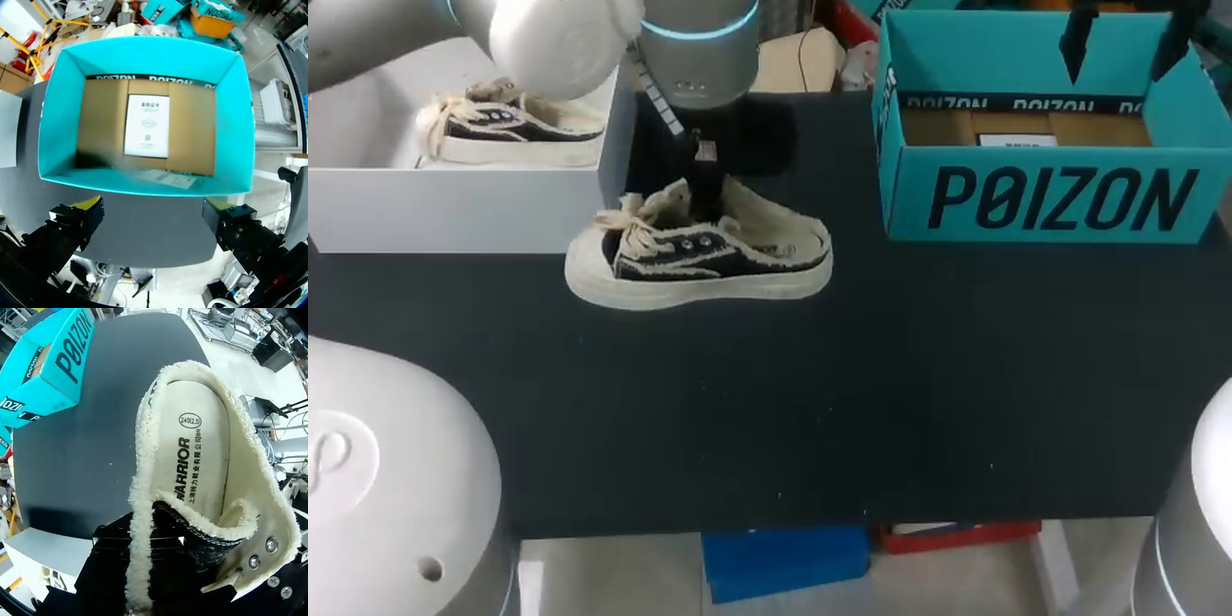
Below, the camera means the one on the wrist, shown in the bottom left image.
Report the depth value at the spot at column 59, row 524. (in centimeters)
28.0 cm.
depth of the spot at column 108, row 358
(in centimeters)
28.7 cm.
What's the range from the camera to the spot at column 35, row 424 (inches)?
11.0 in.
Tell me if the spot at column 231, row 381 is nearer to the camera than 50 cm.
Yes.
